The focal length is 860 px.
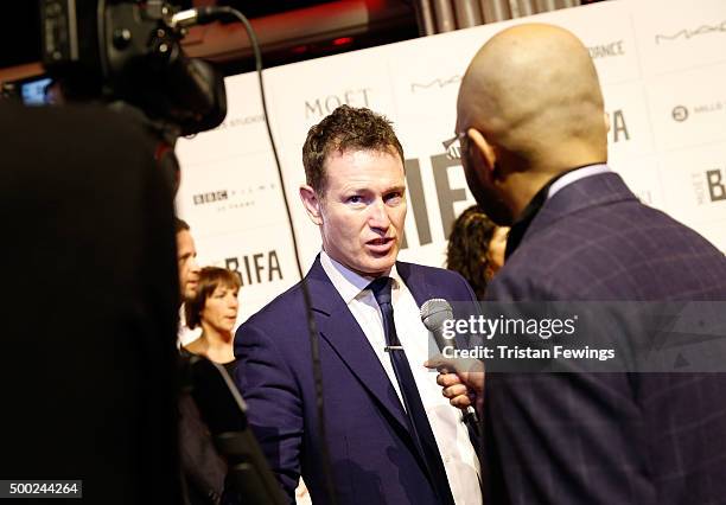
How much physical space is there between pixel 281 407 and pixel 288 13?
4.30 meters

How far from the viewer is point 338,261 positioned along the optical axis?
7.74 ft

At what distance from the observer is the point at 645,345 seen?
134 cm

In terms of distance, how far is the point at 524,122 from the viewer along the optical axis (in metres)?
1.45

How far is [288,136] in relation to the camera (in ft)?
13.9

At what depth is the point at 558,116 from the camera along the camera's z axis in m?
1.44

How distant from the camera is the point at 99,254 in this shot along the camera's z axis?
86cm

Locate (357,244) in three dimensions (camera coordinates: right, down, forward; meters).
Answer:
(-0.01, -0.02, 2.33)

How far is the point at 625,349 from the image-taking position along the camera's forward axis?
4.33 feet

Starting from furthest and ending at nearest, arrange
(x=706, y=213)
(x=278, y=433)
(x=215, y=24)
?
(x=215, y=24) → (x=706, y=213) → (x=278, y=433)

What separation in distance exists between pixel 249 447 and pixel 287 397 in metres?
0.70

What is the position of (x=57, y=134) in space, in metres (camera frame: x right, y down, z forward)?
(-0.31, -0.12, 0.88)

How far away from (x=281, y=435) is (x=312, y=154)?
0.83 m

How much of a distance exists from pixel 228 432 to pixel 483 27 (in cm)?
331

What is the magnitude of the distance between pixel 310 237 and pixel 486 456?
2807mm

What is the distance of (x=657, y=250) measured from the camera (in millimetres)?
1367

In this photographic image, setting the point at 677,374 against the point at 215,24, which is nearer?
the point at 677,374

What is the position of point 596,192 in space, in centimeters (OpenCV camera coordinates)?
(39, -10, 142)

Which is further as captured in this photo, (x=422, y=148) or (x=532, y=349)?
(x=422, y=148)

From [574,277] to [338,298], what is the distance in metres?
1.04

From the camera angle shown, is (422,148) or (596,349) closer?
(596,349)

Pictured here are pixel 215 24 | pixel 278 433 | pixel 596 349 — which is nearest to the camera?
pixel 596 349

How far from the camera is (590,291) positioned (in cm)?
132
